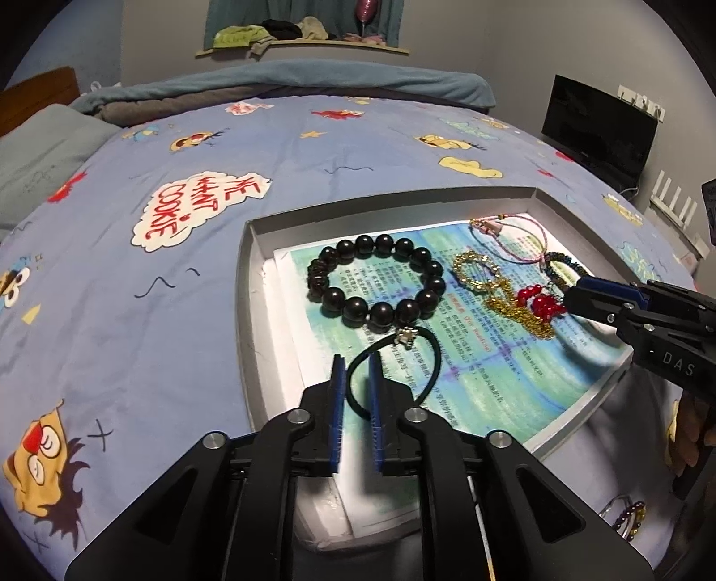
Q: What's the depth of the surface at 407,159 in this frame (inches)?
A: About 13.7 in
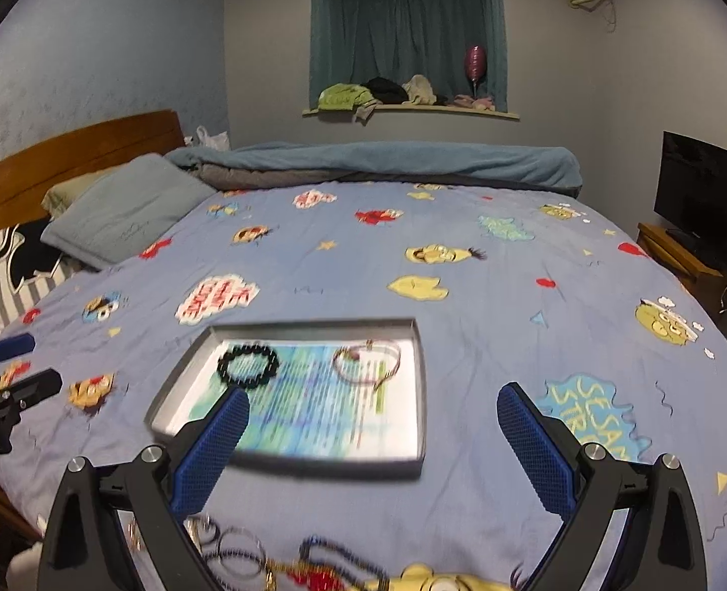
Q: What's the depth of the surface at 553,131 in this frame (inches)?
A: About 70.6 in
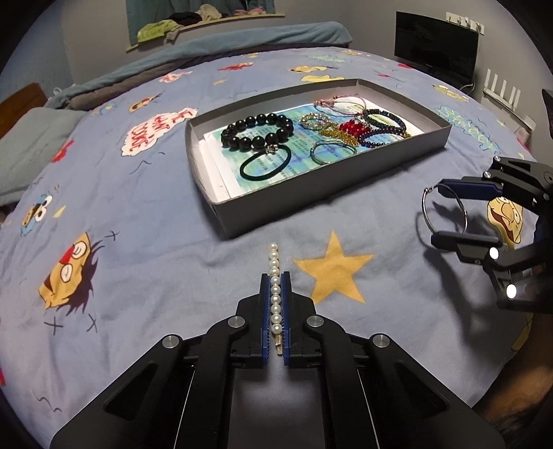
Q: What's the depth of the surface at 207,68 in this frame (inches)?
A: About 25.6 in
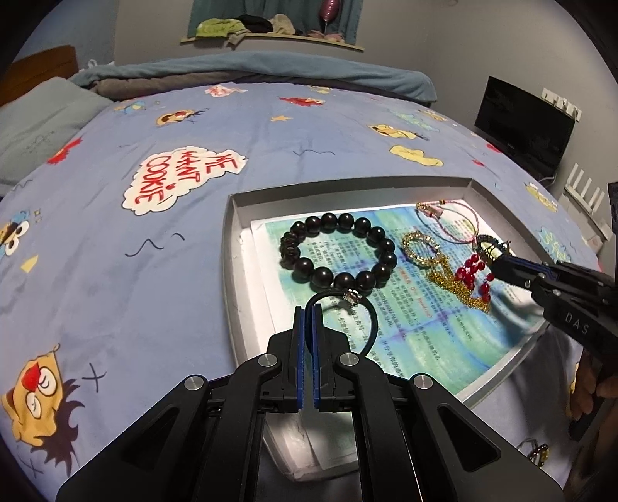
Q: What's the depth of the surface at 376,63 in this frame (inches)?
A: About 65.9 in
